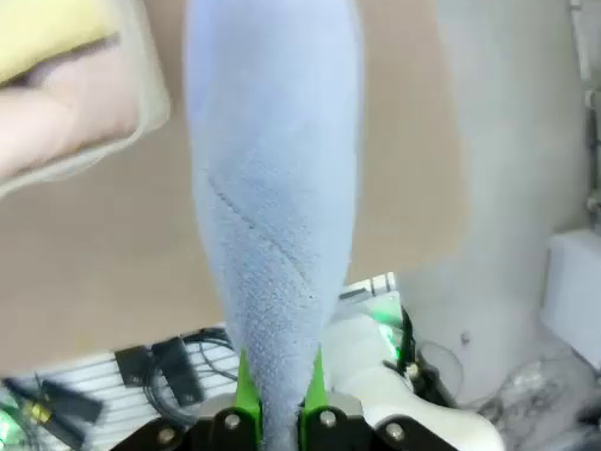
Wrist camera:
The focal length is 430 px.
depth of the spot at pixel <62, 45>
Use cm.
34.5 centimeters

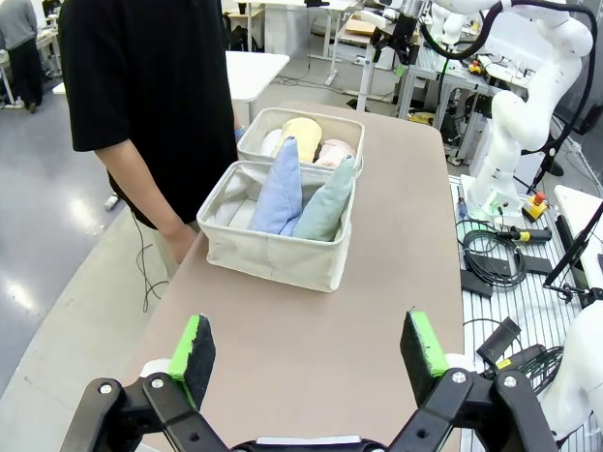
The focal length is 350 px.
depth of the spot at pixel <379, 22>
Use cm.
69.5 centimeters

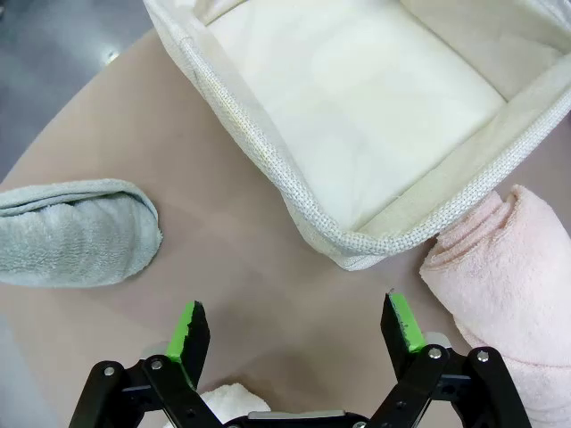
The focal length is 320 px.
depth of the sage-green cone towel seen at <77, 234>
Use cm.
15.7 centimeters

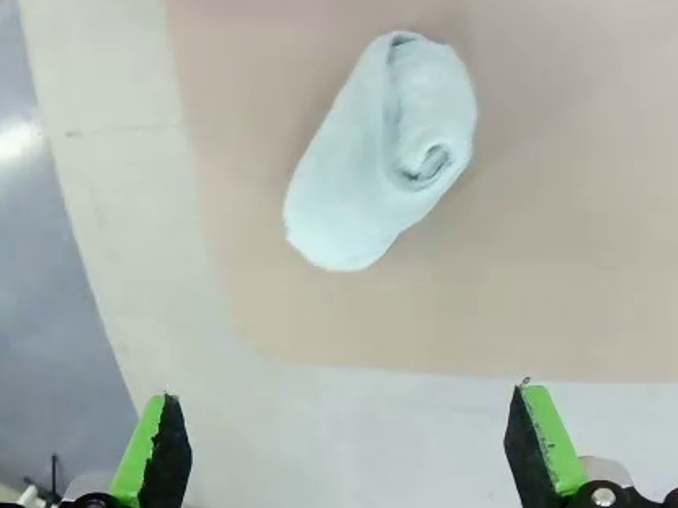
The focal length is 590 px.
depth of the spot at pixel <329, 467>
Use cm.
190.2 centimeters

